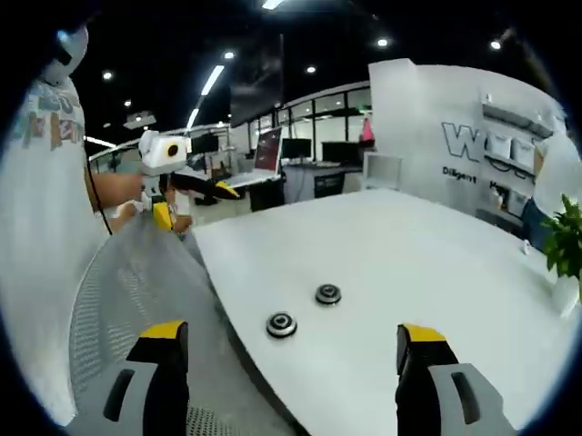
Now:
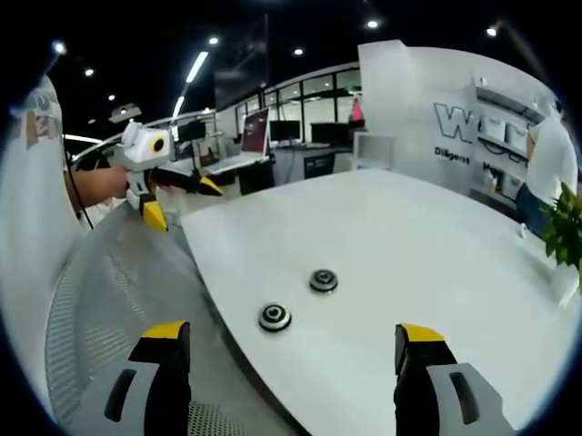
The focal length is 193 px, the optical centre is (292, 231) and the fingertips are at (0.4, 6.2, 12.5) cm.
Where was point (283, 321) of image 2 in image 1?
[289, 328]
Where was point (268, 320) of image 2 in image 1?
[275, 327]
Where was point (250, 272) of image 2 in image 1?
[259, 284]
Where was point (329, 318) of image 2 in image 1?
[333, 328]
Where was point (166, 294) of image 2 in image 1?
[177, 300]
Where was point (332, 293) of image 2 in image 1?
[336, 306]
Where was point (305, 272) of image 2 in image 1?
[311, 286]
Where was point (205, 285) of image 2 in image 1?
[215, 293]
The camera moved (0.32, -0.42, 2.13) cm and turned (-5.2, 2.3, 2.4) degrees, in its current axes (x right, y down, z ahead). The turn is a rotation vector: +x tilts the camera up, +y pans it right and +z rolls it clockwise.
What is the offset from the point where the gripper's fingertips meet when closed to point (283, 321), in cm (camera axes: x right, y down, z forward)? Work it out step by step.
Same point in image 1: (289, 328)
Lens distortion: too large to triangulate
Estimated depth: about 22.6 cm
Right of the camera: about -1.2 cm
Down from the camera: about 11.4 cm
Offset = (right, down, depth) - fingertips = (-1.2, 11.4, 22.6) - (0.4, 6.2, 12.5) = (-1.6, 5.2, 10.1) cm
Between the fingers? no
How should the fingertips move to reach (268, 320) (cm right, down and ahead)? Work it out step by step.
Same point in image 1: (275, 327)
Lens distortion: too large to triangulate
Estimated depth: about 22.6 cm
Right of the camera: about -3.1 cm
Down from the camera: about 11.3 cm
Offset = (right, down, depth) - fingertips = (-3.1, 11.3, 22.6) - (0.4, 6.2, 12.5) = (-3.5, 5.1, 10.1) cm
Between the fingers? no
